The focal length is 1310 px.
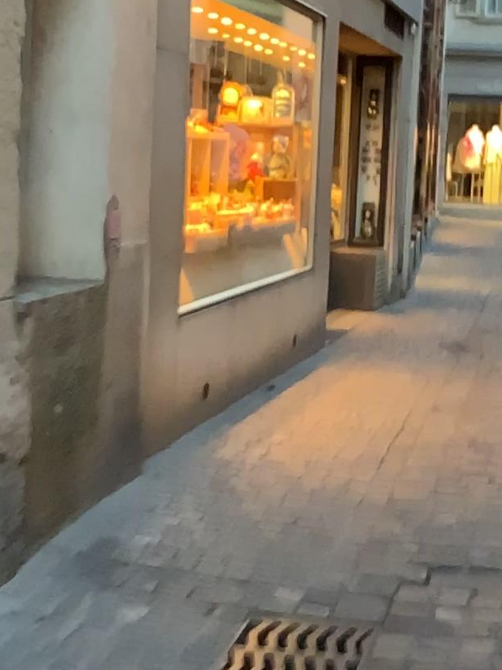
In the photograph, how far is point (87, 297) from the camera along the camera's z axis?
461cm

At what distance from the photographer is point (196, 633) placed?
3.72 metres

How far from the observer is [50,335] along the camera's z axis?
167 inches

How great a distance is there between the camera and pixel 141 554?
4349mm

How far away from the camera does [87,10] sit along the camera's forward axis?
4589 mm

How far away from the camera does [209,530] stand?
4.67 meters

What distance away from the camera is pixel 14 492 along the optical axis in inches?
157

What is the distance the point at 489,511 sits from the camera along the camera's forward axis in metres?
5.01
